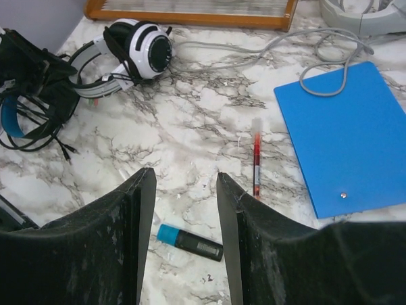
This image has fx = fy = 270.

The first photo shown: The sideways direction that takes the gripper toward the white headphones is left.
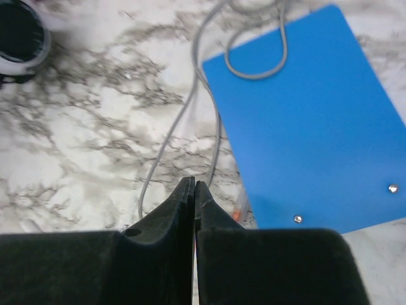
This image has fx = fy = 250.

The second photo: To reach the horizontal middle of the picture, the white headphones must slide right.
